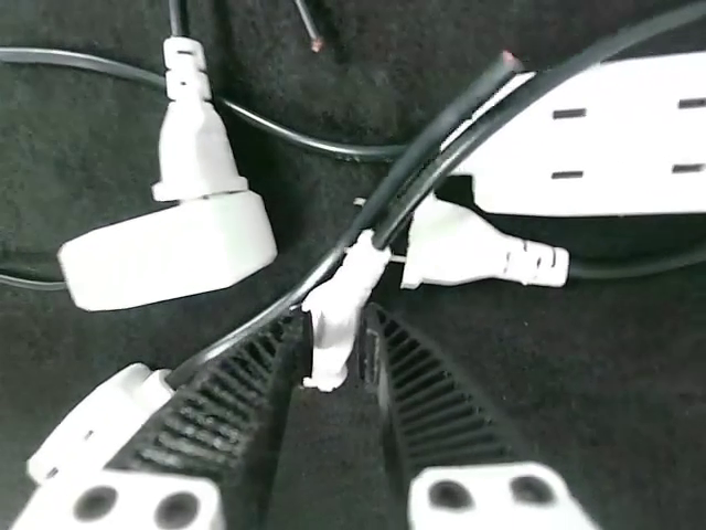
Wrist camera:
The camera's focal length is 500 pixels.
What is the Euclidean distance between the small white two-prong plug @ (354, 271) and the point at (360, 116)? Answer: 4.0 centimeters
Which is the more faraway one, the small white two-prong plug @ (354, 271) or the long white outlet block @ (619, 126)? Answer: the small white two-prong plug
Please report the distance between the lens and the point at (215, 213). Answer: 12.2 centimeters
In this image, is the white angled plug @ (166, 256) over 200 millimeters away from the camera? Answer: no
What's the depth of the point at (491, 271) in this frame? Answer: 11.7 centimeters
